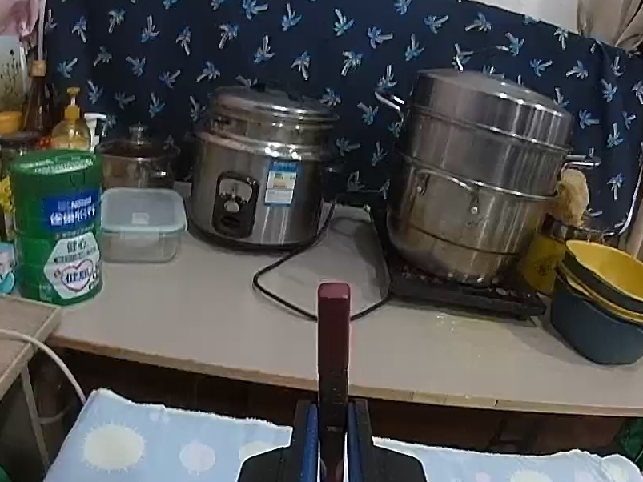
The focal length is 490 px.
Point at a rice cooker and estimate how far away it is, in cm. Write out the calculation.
Position in the image: (262, 170)
Endpoints: (248, 250), (269, 93)
Apparent span = √((269 − 248)² + (250 − 93)²) = 158 px
True span ≈ 26.1 cm
Depth = focal length × true span ÷ apparent span = 490 × 26.1 ÷ 158 = 80.9 cm
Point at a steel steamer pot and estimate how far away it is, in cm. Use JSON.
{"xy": [477, 174], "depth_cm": 68.9}
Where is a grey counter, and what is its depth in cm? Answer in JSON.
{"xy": [250, 319], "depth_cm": 65.6}
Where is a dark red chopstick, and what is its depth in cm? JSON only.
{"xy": [331, 351], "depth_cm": 11.2}
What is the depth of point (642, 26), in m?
0.879
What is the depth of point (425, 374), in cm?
62.1
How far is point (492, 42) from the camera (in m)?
0.924
